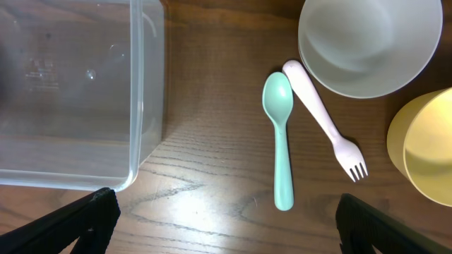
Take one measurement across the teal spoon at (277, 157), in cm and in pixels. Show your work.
Actual span ≈ 16.0 cm
Edge pixels: (277, 72), (278, 208)
Apparent span = √((278 - 277)² + (208 - 72)²) = 136 px
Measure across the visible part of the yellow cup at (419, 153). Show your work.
Actual span ≈ 9.3 cm
Edge pixels: (419, 97), (419, 191)
Apparent span = 191 - 97 = 94 px
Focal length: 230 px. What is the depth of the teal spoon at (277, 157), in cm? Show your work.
Distance = focal length × actual span / apparent span = 230 × 16.0 / 136 = 27.1 cm
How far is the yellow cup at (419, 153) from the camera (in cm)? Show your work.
Distance = focal length × actual span / apparent span = 230 × 9.3 / 94 = 22.8 cm
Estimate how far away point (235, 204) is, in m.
0.28
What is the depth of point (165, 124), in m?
0.27
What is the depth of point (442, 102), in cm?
24.2
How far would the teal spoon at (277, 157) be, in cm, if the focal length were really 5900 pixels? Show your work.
Distance = focal length × actual span / apparent span = 5900 × 16.0 / 136 = 694.1 cm
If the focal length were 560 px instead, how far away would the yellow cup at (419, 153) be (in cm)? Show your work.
Distance = focal length × actual span / apparent span = 560 × 9.3 / 94 = 55.4 cm
